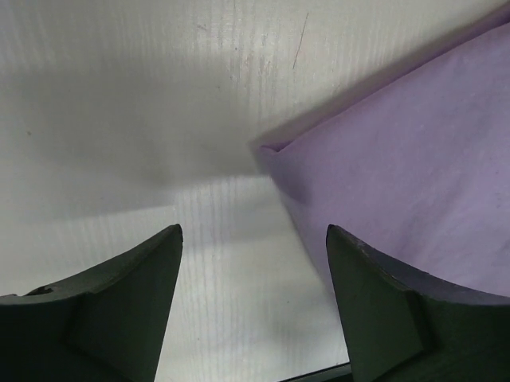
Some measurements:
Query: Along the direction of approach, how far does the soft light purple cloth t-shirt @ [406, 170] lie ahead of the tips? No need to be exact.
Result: About 5 centimetres.
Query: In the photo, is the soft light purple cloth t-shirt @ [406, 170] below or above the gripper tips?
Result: Above.
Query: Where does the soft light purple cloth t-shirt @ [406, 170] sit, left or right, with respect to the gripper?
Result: Right.
